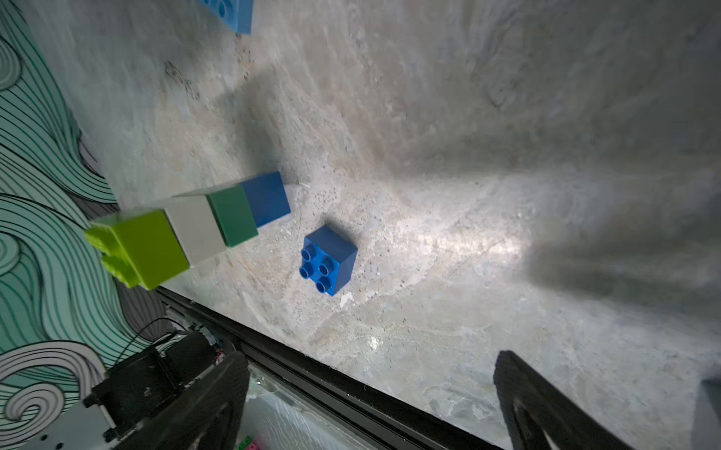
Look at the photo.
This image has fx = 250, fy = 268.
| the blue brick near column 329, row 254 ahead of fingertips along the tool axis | 74 mm |
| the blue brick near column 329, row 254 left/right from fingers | left: 25 mm |
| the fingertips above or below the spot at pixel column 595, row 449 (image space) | above |
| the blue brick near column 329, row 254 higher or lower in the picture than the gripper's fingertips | higher |
